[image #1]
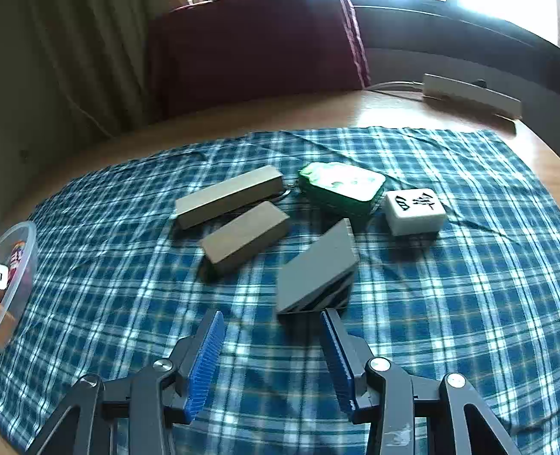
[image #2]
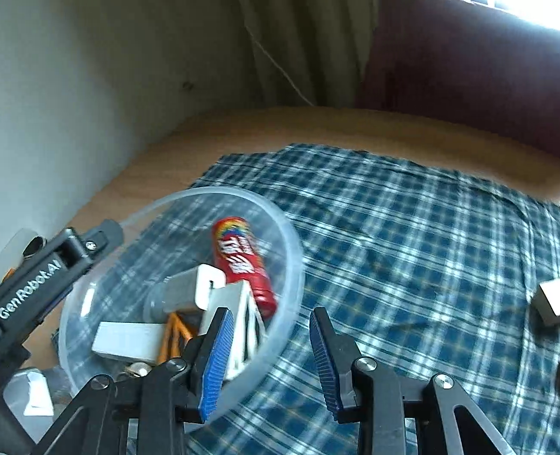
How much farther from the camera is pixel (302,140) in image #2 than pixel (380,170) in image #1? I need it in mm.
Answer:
139mm
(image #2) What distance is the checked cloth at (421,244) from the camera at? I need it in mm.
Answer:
~188mm
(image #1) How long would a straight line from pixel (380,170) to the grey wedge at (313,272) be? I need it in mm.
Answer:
~140mm
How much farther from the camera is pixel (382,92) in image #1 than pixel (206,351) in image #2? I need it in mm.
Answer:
316mm
